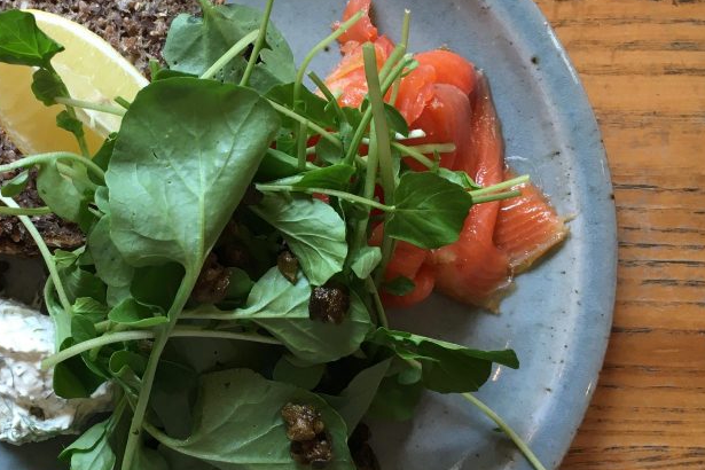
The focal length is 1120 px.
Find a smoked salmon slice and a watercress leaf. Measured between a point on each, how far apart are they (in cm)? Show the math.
Smoked salmon slice: at (475, 154), depth: about 36.9 cm
Watercress leaf: at (183, 166), depth: about 30.3 cm
Offset across the image: about 9.5 cm
Depth offset = 36.9 - 30.3 = 6.6 cm
Straight-line distance = sqrt(offset across the image^2 + depth offset^2) = sqrt(9.5^2 + 6.6^2) = 11.6 cm
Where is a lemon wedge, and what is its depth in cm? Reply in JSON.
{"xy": [78, 78], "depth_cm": 33.0}
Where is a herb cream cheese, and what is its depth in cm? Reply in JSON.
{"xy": [5, 366], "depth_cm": 34.8}
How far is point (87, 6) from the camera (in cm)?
35.9
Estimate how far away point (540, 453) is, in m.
0.353
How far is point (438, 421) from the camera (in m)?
0.363
